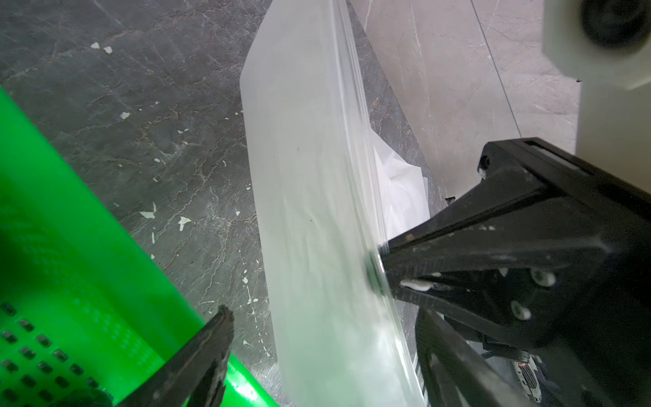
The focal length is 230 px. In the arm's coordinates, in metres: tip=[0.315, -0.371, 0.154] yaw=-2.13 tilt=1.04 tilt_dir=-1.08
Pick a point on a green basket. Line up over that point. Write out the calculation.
Green basket: pixel (96, 317)
Where the gripper would land: (218, 307)
Error right in the picture ≈ -0.075 m
Error up in the picture ≈ -0.001 m
Picture right, in the arm's axes = (cos(yaw), sin(yaw)) = (cos(-2.13), sin(-2.13)) = (-0.531, -0.848)
Picture up, in the arm's axes = (-sin(yaw), cos(yaw)) = (0.848, -0.531)
Move = error right * picture right + error up * picture up = -0.075 * (-0.531, -0.848) + (-0.001) * (0.848, -0.531) = (0.039, 0.064) m
New position = tip + move = (0.315, -0.371) + (0.039, 0.064) = (0.354, -0.307) m
Distance to move = sqrt(0.039^2 + 0.064^2) = 0.075 m
Lined up to begin with (within 0.02 m)? 0.075 >= 0.02, so no
